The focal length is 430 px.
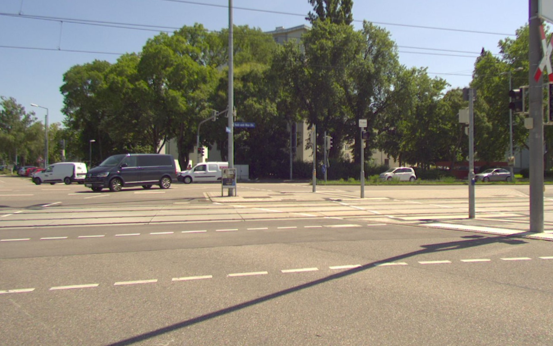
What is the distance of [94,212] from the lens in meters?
14.8

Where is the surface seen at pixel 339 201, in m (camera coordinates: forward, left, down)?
(18.57, -2.74, 1.20)

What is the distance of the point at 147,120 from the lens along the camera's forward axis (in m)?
57.6

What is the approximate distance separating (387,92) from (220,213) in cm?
3246

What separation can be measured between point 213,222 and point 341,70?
3228 cm

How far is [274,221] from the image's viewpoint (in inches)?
470

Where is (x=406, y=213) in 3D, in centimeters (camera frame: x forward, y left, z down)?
(1384, -425, 127)

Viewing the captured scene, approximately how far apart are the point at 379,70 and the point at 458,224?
33340 millimetres

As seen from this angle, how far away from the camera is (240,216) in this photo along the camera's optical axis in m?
13.2

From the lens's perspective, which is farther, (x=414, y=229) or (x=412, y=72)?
(x=412, y=72)

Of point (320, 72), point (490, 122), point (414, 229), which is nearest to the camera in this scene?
point (414, 229)

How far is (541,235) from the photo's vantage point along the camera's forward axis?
8740 mm

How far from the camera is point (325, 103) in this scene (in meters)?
39.5

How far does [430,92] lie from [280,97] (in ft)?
52.8

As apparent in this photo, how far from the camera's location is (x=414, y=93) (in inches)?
1664

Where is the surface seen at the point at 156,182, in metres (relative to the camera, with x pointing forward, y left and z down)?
(24.16, 6.54, 0.48)

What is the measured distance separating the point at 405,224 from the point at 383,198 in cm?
908

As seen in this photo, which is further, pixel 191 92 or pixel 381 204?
pixel 191 92

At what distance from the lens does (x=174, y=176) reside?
24972 millimetres

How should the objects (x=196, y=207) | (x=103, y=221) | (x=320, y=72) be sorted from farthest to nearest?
1. (x=320, y=72)
2. (x=196, y=207)
3. (x=103, y=221)

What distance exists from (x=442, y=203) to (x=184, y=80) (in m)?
36.1

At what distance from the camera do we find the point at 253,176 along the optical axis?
43.5 m

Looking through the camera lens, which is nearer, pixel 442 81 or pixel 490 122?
pixel 442 81
